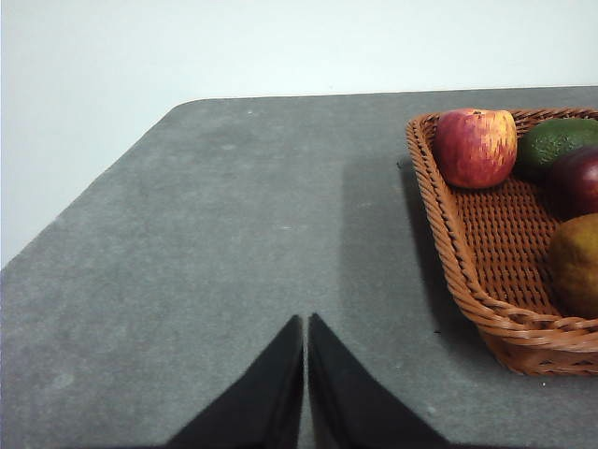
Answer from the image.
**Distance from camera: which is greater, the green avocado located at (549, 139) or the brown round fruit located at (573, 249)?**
the green avocado

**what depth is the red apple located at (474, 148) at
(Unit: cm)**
35.4 cm

